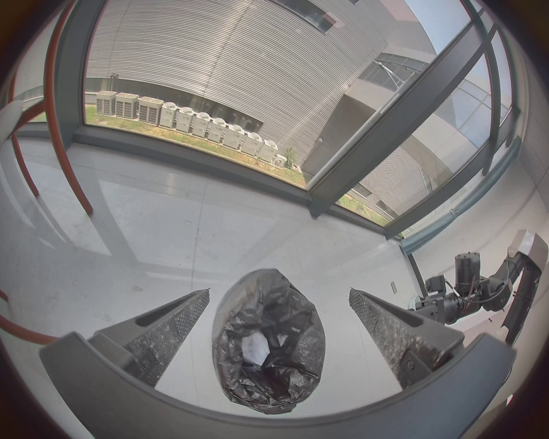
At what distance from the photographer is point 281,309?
0.256 meters

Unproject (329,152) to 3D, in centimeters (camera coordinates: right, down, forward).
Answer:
(31.2, -38.3, 76.7)

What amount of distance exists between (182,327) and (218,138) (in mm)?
733

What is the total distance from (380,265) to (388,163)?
0.906 meters

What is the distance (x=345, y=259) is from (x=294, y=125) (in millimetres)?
842

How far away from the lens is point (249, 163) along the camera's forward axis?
0.751 meters

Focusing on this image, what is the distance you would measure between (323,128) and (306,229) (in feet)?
1.797

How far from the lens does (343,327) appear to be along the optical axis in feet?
1.937

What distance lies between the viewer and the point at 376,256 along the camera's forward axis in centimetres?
122.4

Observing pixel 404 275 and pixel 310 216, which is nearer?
pixel 310 216

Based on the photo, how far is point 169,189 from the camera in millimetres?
508

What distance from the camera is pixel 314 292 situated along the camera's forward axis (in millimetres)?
626

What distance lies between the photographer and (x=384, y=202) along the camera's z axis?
124.1 centimetres

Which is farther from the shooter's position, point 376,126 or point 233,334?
point 376,126

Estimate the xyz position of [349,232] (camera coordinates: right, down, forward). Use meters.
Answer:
(0.619, 0.105, 1.144)

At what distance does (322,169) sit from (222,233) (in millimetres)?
687

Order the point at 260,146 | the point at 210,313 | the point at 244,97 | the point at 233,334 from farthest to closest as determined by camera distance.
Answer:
the point at 260,146 > the point at 244,97 > the point at 210,313 > the point at 233,334

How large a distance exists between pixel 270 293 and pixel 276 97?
0.693 meters

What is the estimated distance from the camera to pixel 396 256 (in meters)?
1.663

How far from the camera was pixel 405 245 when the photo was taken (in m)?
1.911

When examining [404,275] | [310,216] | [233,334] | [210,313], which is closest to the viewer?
[233,334]

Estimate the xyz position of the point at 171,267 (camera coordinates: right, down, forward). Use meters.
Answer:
(-0.312, 0.143, 0.385)

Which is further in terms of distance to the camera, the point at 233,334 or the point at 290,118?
the point at 290,118
